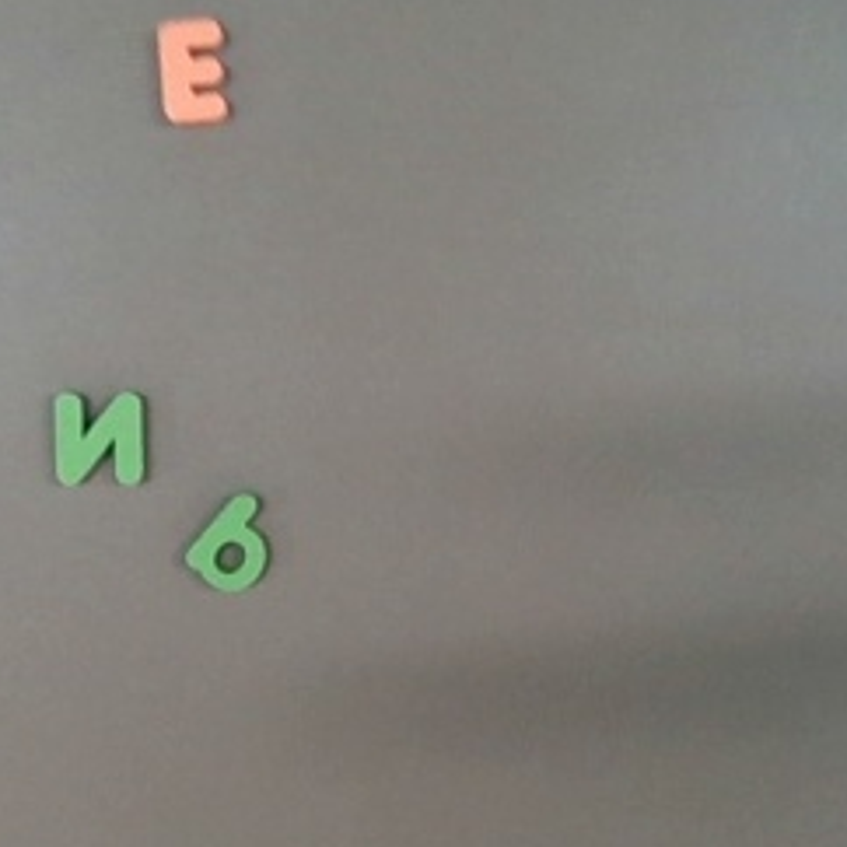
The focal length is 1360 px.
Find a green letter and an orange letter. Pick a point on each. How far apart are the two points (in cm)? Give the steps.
Green letter: at (113, 432), depth ≈ 46.5 cm
Orange letter: at (194, 78), depth ≈ 44.5 cm
Offset in the image plane ≈ 11.8 cm
Depth offset = 46.5 − 44.5 = 2.0 cm
Distance = √(offset in the image plane² + depth offset²) = √(11.8² + 2.0²) = 12.0 cm
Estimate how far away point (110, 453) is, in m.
0.472
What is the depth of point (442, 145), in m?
0.456
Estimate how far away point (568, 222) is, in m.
0.461
